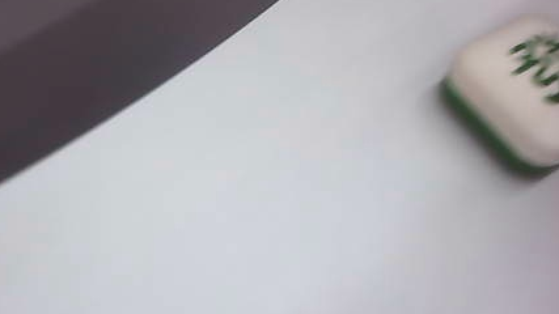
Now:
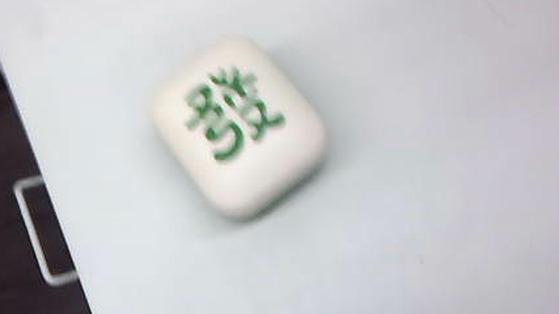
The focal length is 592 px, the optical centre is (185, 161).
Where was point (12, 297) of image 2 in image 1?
out of view
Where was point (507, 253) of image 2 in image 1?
out of view
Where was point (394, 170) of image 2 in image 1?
out of view
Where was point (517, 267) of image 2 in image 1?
out of view
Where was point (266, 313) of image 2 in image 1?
out of view
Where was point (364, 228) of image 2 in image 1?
out of view
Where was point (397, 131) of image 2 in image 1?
out of view
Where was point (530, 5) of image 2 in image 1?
out of view
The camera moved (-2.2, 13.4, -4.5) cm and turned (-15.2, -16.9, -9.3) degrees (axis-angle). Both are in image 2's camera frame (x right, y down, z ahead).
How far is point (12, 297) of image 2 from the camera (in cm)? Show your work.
Match in image 1: out of view, so can't triangulate
Depth by eye ≈ 130.7 cm
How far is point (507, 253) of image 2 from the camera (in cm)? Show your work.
Match in image 1: out of view, so can't triangulate
Depth by eye ≈ 37.1 cm
